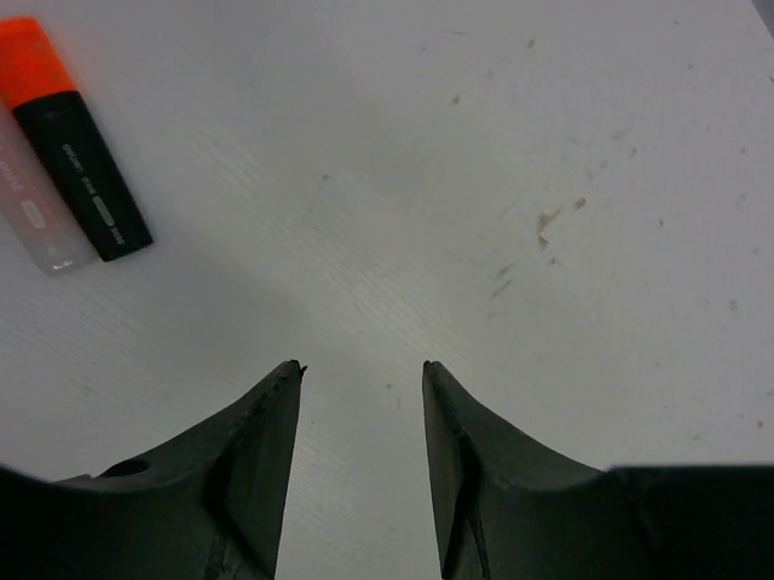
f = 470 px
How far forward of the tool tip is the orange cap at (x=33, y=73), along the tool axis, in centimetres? around 12.0 centimetres
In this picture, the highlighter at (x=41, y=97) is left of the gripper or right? left
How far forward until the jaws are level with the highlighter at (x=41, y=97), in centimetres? around 11.4 centimetres
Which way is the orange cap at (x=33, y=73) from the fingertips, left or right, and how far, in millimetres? left 143 millimetres
